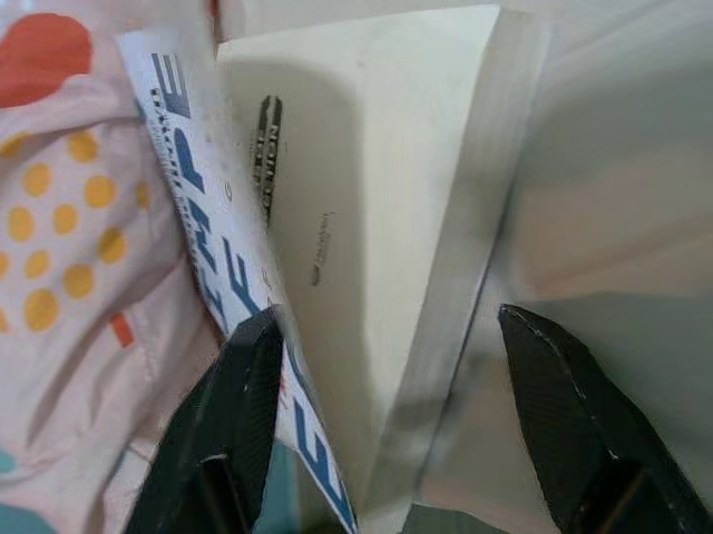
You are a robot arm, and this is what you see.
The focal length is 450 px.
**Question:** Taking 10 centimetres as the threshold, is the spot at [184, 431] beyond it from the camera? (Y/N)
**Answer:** N.

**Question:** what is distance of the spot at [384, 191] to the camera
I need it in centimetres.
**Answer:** ~10.9 centimetres.

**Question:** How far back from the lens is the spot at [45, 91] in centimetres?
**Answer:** ~22.8 centimetres.

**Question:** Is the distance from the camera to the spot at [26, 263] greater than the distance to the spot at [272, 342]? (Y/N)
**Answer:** Y.

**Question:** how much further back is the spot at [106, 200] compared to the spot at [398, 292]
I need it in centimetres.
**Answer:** ~11.4 centimetres.

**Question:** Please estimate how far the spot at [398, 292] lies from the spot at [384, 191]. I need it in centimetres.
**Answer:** ~2.4 centimetres.

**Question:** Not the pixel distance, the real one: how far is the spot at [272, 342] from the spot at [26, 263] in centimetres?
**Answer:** ~18.1 centimetres.

